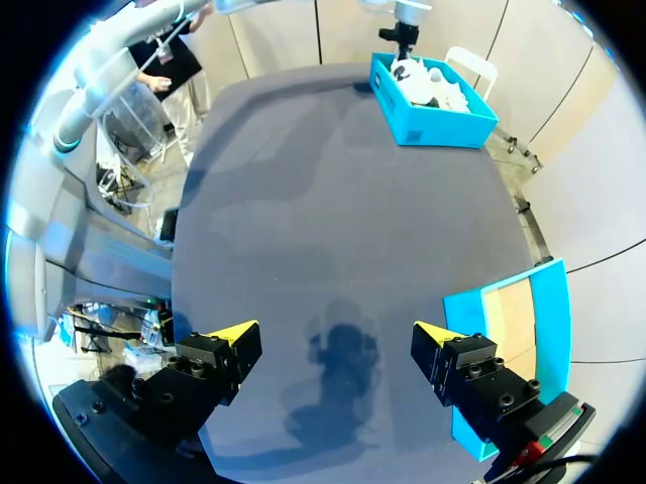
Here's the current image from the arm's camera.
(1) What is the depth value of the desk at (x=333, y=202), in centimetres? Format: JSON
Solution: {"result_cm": 47.3}
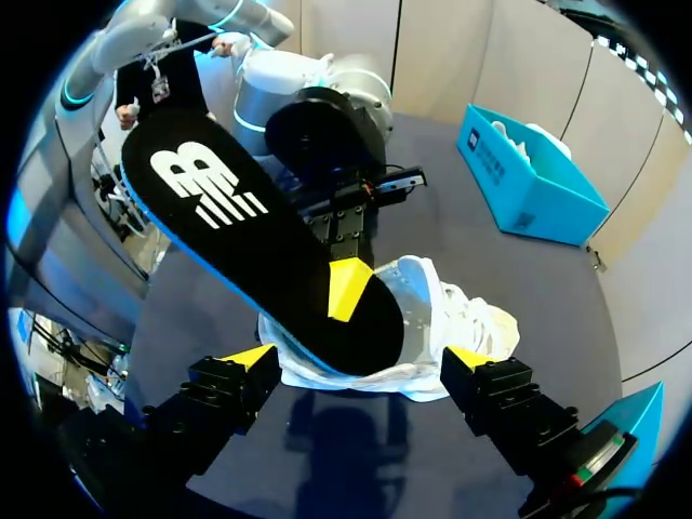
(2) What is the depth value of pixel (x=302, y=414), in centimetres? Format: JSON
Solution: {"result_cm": 21.0}
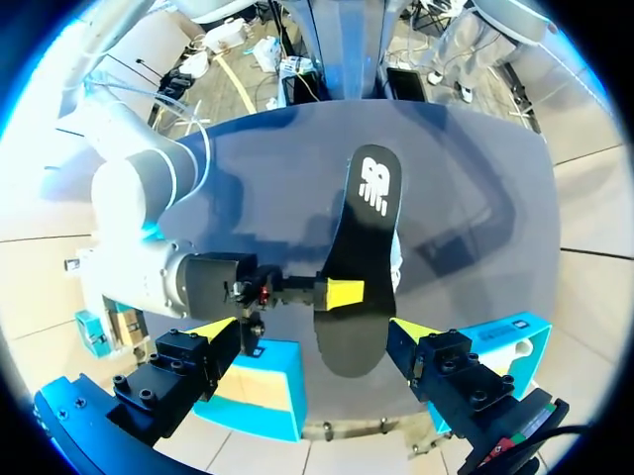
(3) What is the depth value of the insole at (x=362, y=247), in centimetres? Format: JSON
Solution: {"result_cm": 19.9}
